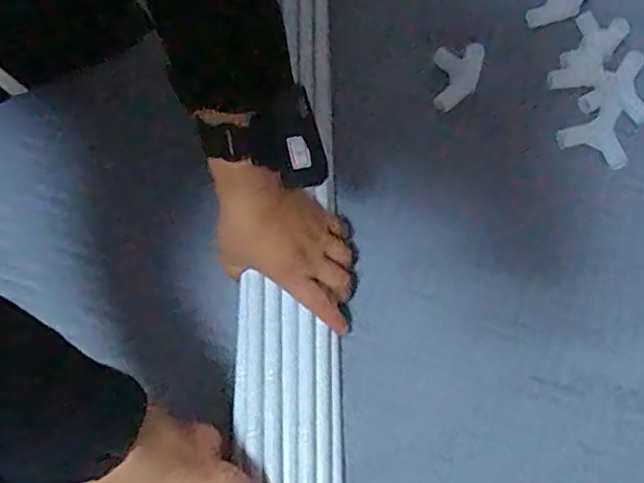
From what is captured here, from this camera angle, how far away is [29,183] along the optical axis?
638 millimetres

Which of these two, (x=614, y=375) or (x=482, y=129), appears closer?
(x=614, y=375)

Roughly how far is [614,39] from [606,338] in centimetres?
30.4

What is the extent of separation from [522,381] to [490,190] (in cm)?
19.7

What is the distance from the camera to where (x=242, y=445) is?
1.651 feet

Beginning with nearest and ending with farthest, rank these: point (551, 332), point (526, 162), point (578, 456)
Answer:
point (578, 456), point (551, 332), point (526, 162)

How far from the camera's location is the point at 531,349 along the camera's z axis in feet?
1.824

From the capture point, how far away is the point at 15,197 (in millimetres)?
629

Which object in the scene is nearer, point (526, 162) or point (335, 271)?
point (335, 271)

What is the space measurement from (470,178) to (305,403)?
281 mm

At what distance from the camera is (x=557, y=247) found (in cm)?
59.0

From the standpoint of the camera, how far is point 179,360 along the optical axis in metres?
0.606

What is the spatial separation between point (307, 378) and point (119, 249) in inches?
9.48

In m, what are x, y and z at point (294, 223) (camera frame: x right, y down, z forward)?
(-0.023, -0.015, 0.521)

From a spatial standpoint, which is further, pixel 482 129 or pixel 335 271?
pixel 482 129

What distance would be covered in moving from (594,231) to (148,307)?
0.447 meters

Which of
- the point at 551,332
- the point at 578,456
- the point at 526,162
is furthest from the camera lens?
the point at 526,162

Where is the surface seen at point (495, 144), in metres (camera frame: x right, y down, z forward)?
(0.182, -0.102, 0.634)

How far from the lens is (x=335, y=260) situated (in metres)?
0.552

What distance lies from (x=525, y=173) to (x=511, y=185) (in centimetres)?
1.9

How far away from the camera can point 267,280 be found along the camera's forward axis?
54.5 cm

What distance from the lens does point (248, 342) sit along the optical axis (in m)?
0.535

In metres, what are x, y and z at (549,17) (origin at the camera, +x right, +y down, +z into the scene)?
(0.247, -0.244, 0.658)
